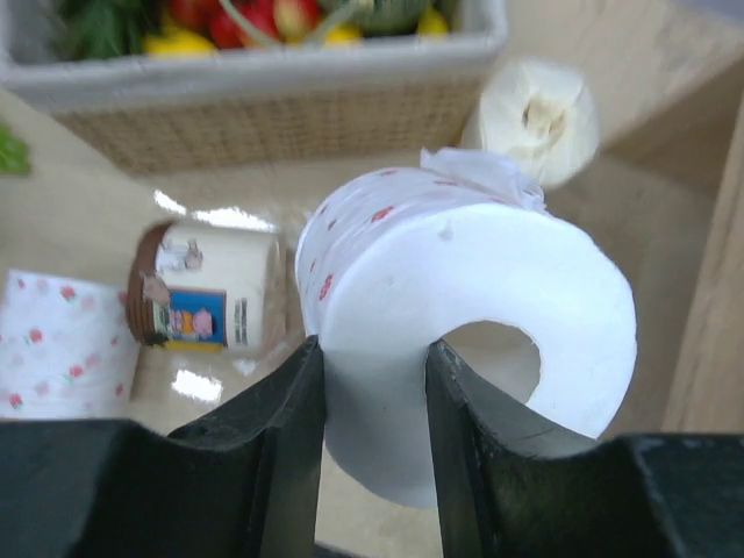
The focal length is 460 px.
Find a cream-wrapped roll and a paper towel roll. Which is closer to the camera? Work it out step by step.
Cream-wrapped roll: pixel (533, 116), depth ≈ 38.5 cm
Paper towel roll: pixel (412, 255), depth ≈ 12.6 cm
Compare the depths: 12.6 < 38.5
Answer: paper towel roll
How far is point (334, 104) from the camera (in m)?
0.379
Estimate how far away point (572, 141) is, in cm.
38.5
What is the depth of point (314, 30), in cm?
35.8
